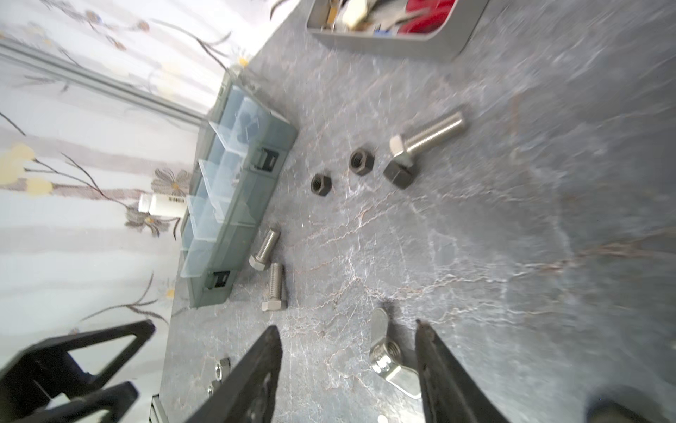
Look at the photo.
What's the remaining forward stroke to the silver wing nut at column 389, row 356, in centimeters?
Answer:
I'd say 3.9 cm.
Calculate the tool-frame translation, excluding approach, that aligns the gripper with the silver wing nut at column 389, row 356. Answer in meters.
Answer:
It's 0.030 m right and 0.073 m down.
